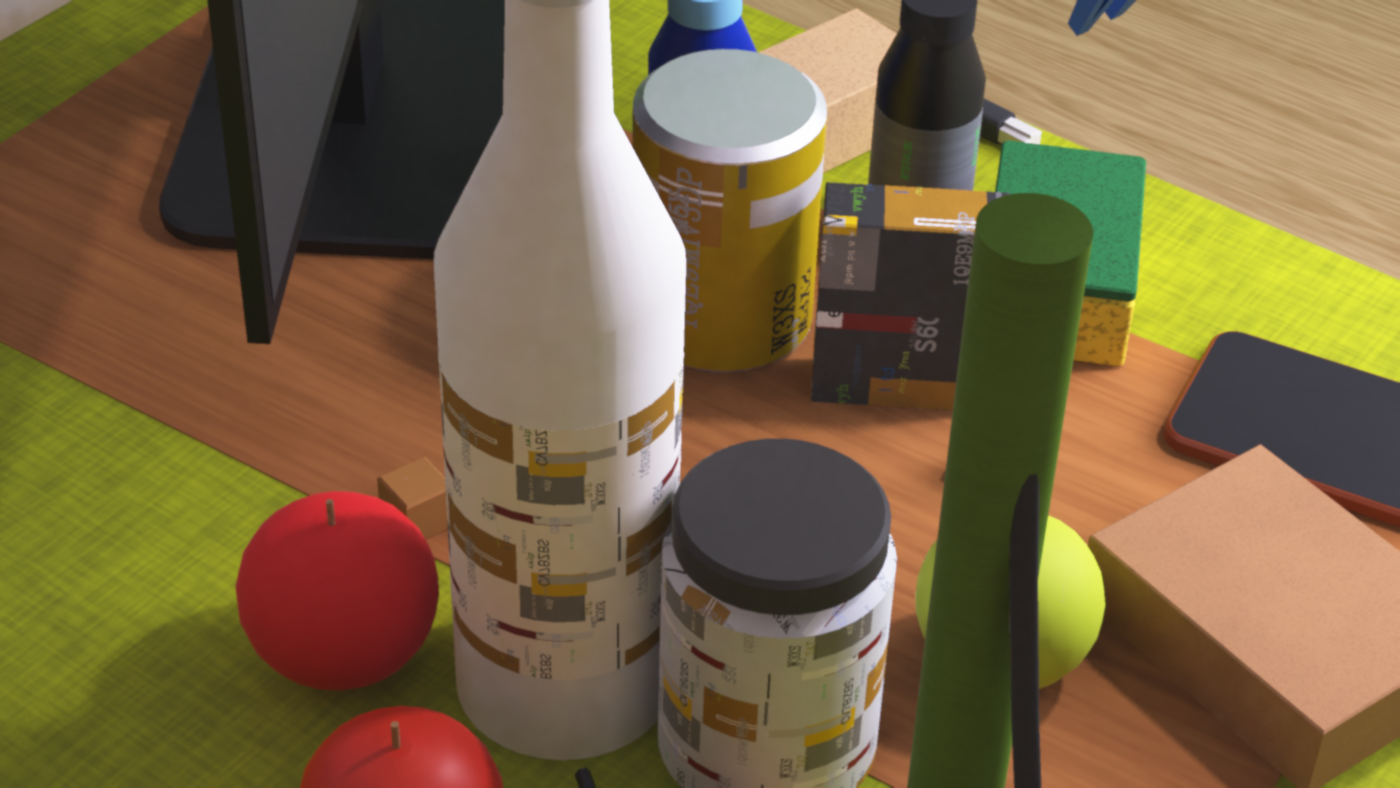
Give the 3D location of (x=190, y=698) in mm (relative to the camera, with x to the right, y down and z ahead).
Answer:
(-176, 105, 885)

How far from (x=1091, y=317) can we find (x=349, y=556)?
32.8 cm

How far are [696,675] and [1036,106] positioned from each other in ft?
5.118

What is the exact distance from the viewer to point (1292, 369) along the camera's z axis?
3.346 feet

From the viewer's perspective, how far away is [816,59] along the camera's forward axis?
1.127 m

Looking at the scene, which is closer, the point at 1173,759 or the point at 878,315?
the point at 1173,759

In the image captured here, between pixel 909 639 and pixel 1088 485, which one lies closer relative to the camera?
pixel 909 639

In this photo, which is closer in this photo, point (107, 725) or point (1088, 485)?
point (107, 725)

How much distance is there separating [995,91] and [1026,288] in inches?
74.45

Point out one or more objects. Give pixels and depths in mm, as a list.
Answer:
- can (737, 198): 960 mm
- jar (774, 619): 785 mm

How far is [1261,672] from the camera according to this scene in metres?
0.862

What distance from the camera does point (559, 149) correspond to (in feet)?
2.389

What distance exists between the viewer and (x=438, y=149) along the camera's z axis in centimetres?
111.4

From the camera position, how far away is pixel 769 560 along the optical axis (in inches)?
30.78

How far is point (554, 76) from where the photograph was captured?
713 millimetres

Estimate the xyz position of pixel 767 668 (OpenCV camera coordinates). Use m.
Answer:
(0.021, 0.085, 0.794)

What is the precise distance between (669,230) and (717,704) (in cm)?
15.5

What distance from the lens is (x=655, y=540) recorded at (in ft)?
2.693
